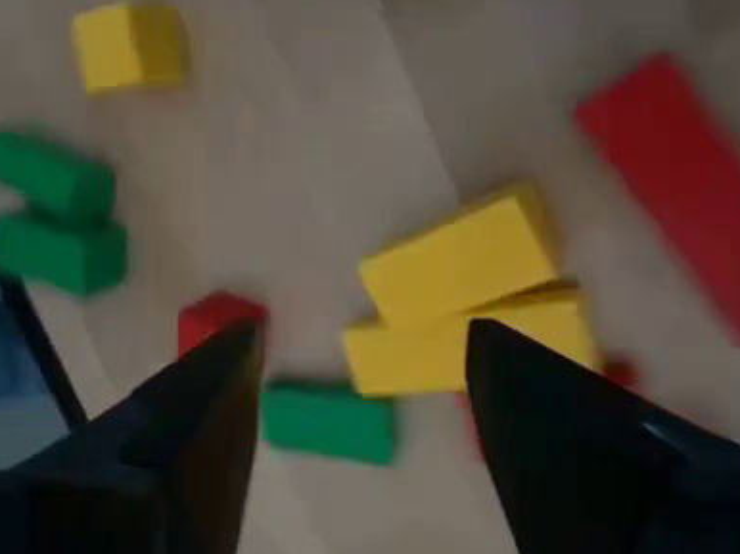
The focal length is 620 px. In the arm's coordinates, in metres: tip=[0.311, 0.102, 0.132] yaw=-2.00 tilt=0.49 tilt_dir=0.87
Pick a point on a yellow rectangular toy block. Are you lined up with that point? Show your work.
Yellow rectangular toy block: pixel (482, 257)
Spot straight below the gripper: (485, 227)
Offset right in the image ≈ -0.001 m
Offset up in the image ≈ -0.010 m
Image right, in the arm's axes = (cos(yaw), sin(yaw)) = (cos(-2.00), sin(-2.00)) = (-0.416, -0.909)
Image up, in the arm's axes = (-sin(yaw), cos(yaw)) = (0.909, -0.416)
Move = offset right * image right + offset up * image up = -0.001 * (-0.416, -0.909) + (-0.010) * (0.909, -0.416) = (-0.009, 0.005) m
New position = tip + move = (0.311, 0.102) + (-0.009, 0.005) = (0.302, 0.107) m
Distance to move = sqrt((-0.009)^2 + 0.005^2) = 0.010 m
Lined up (within 0.02 m)? 0.010 < 0.02, so yes
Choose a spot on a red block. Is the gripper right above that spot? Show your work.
Red block: pixel (648, 123)
Spot straight below the gripper: (485, 227)
Offset right in the image ≈ 0.043 m
Offset up in the image ≈ 0.034 m
Image right, in the arm's axes = (cos(yaw), sin(yaw)) = (cos(-2.00), sin(-2.00)) = (-0.416, -0.909)
Image up, in the arm's axes = (-sin(yaw), cos(yaw)) = (0.909, -0.416)
Move = offset right * image right + offset up * image up = 0.043 * (-0.416, -0.909) + 0.034 * (0.909, -0.416) = (0.013, -0.053) m
New position = tip + move = (0.311, 0.102) + (0.013, -0.053) = (0.324, 0.049) m
Distance to move = sqrt(0.013^2 + (-0.053)^2) = 0.055 m
Lined up (within 0.02 m)? 0.055 >= 0.02, so no
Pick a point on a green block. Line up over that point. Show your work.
Green block: pixel (321, 420)
Spot straight below the gripper: (485, 227)
Offset right in the image ≈ -0.065 m
Offset up in the image ≈ -0.094 m
Image right, in the arm's axes = (cos(yaw), sin(yaw)) = (cos(-2.00), sin(-2.00)) = (-0.416, -0.909)
Image up, in the arm's axes = (-sin(yaw), cos(yaw)) = (0.909, -0.416)
Move = offset right * image right + offset up * image up = -0.065 * (-0.416, -0.909) + (-0.094) * (0.909, -0.416) = (-0.058, 0.098) m
New position = tip + move = (0.311, 0.102) + (-0.058, 0.098) = (0.253, 0.200) m
Distance to move = sqrt((-0.058)^2 + 0.098^2) = 0.114 m
Lined up to begin with (within 0.02 m)? 0.114 >= 0.02, so no
